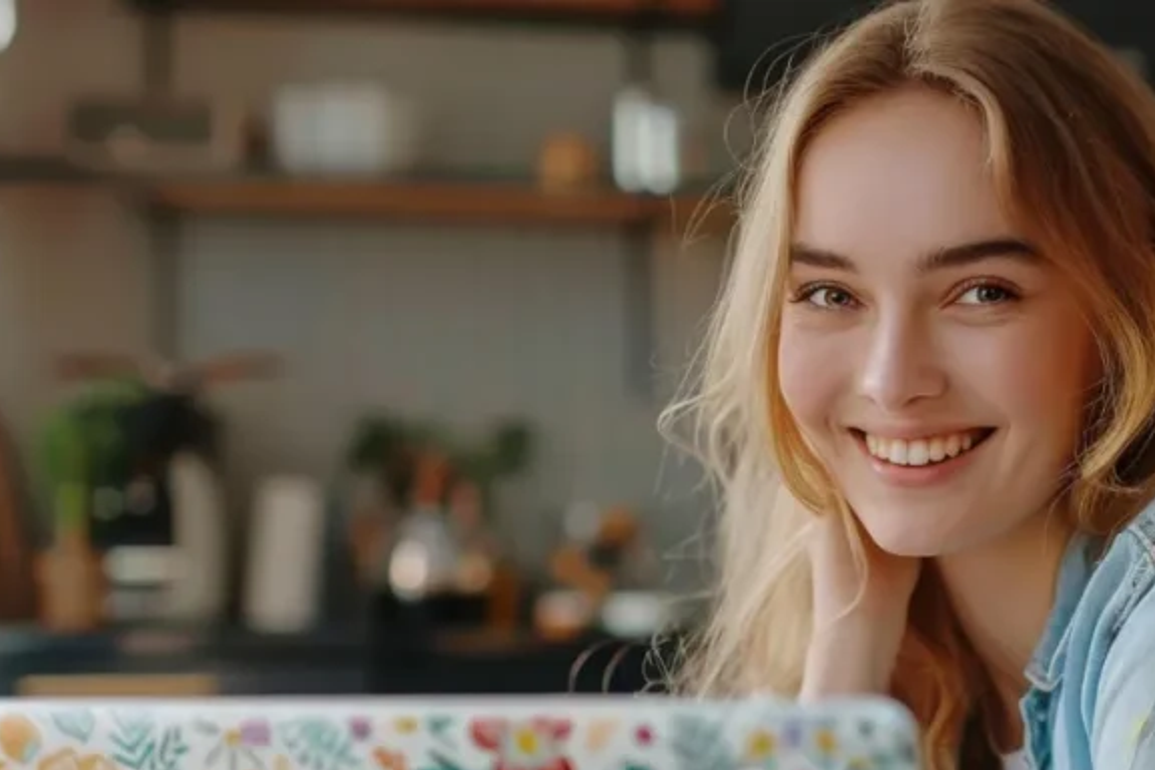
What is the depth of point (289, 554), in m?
3.998
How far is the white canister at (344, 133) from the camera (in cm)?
393.9
